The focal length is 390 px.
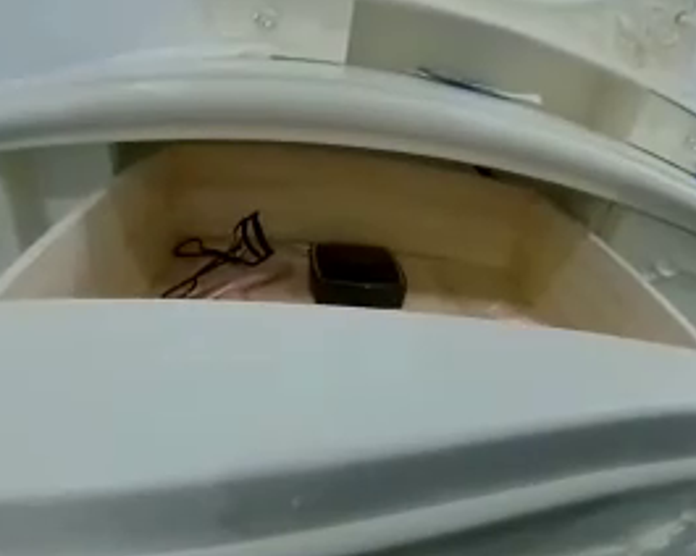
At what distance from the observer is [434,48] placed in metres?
0.516

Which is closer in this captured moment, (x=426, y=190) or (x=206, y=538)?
(x=206, y=538)

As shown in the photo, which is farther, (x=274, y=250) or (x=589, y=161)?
(x=274, y=250)

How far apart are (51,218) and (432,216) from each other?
10.90 inches

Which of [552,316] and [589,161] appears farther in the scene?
[552,316]

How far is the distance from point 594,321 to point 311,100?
8.23 inches

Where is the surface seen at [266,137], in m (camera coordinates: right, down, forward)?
(-0.039, -0.069, 0.199)

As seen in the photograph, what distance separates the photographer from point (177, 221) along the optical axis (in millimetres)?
306

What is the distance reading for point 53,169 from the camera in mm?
238

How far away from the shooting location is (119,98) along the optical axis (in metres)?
0.180

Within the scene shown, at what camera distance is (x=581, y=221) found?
0.891ft

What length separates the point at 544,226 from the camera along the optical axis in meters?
0.303

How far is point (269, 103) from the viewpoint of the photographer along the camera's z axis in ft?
0.616

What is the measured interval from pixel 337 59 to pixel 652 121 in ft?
1.351

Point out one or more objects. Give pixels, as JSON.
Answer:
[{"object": "drawer", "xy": [263, 449]}]

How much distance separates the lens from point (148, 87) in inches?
7.08

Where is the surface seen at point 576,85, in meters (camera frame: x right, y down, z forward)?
(0.300, -0.282, 0.515)

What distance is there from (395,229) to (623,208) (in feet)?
0.550
